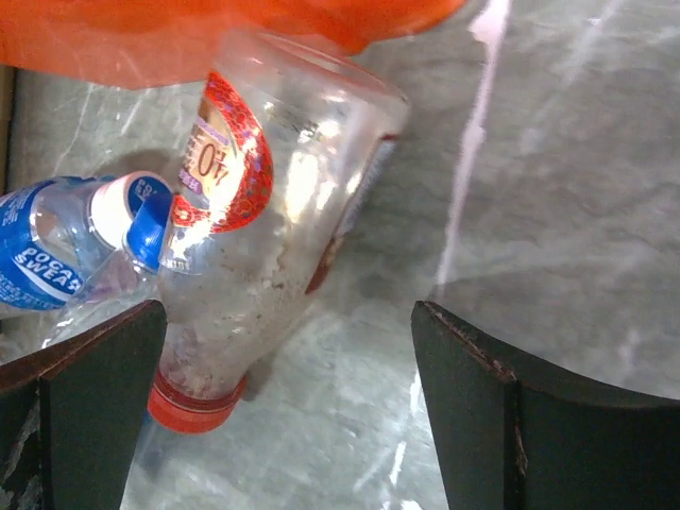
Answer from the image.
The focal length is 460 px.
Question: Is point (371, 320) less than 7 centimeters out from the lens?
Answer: no

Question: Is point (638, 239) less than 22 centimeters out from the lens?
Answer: yes

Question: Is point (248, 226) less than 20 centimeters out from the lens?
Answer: yes

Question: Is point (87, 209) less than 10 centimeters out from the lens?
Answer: no

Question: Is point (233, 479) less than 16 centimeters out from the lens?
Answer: no

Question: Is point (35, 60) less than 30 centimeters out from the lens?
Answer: yes

